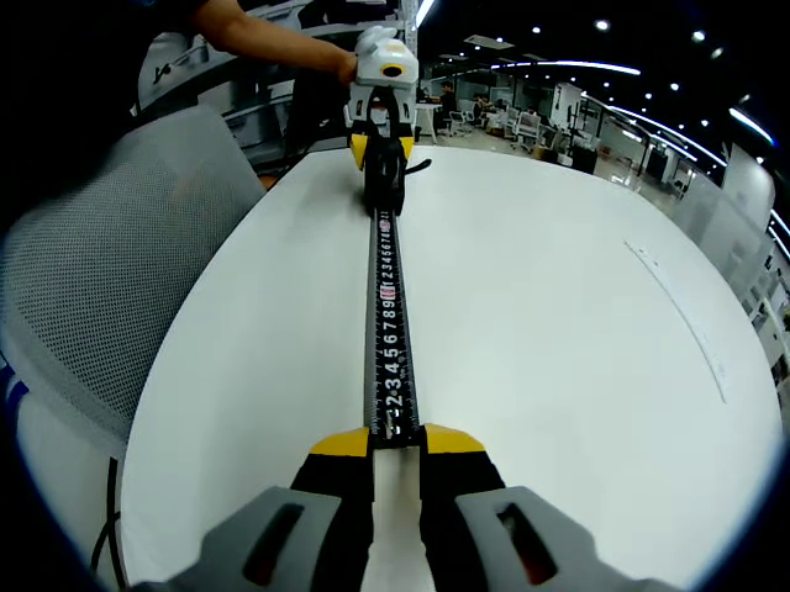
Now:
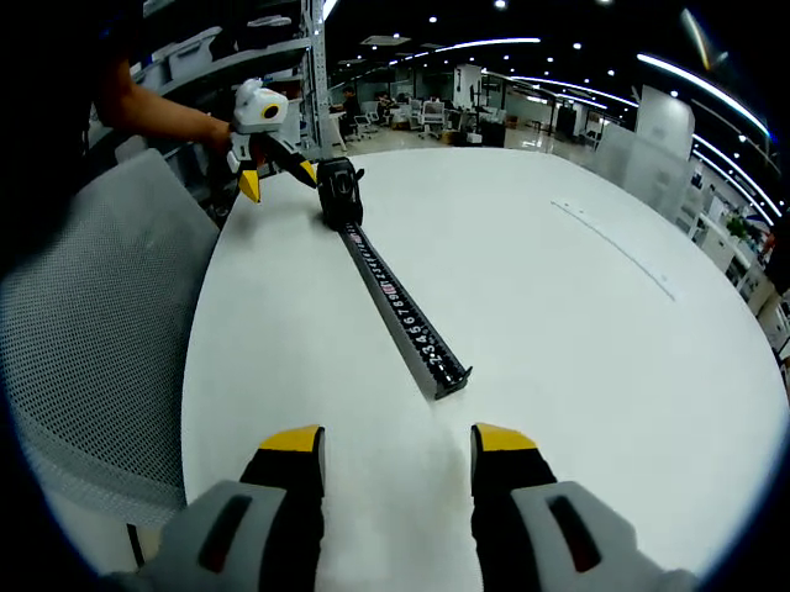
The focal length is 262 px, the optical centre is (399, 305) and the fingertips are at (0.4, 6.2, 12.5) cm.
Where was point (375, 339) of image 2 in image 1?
[354, 345]
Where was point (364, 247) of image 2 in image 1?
[389, 237]
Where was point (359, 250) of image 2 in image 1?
[380, 240]
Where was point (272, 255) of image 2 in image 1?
[299, 228]
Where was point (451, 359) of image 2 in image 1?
[409, 384]
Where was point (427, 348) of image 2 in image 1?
[392, 368]
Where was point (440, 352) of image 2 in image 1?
[403, 374]
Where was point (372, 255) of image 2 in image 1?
[392, 248]
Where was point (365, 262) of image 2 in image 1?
[379, 255]
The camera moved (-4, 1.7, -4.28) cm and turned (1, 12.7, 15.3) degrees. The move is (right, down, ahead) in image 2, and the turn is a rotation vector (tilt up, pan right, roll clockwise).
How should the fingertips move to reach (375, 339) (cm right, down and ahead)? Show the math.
Match in image 1: (354, 345)
Lens distortion: small
Without the rotation = (354, 345) rotated by (-1, -12.7, -15.3) degrees = (305, 371)
Parallax in x = 305 - 375 = -70 px
Pixels from centre = 305 - 399 = -94 px
Depth = (focal length * move right - pixels from centre * move ahead) / parallax = (262 * (-4) - (-94) * (-4.28)) / (-70) = (-1048 - 402.32) / (-70) = -1450.32 / (-70) = 20.7 cm
Right of the camera = (x - centre x) * depth / focal length = (375 - 399) * 20.7 / 262 = -1.9 cm
Down from the camera = (y - centre y) * depth / focal length = (339 - 305) * 20.7 / 262 = 2.7 cm
From the fingertips = (right, down, depth) - fingertips = (-1.9, 2.7, 20.7) - (0.4, 6.2, 12.5) = (-2.3, -3.5, 8.2) cm
Is that point where the fingertips would close? no
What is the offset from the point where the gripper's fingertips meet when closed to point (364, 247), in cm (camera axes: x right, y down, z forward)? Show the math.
Match in image 1: (389, 237)
Lens distortion: small
Without the rotation = (389, 237) rotated by (-1, -12.7, -15.3) degrees = (312, 252)
Parallax in x = 312 - 364 = -52 px
Pixels from centre = 312 - 399 = -87 px
Depth = (focal length * move right - pixels from centre * move ahead) / parallax = (262 * (-4) - (-87) * (-4.28)) / (-52) = (-1048 - 372.36) / (-52) = -1420.36 / (-52) = 27.3 cm
Right of the camera: about -3.7 cm
Down from the camera: about -6.2 cm
From the fingertips = (right, down, depth) - fingertips = (-3.7, -6.2, 27.3) - (0.4, 6.2, 12.5) = (-4.1, -12.4, 14.8) cm
Is that point where the fingertips would close? no
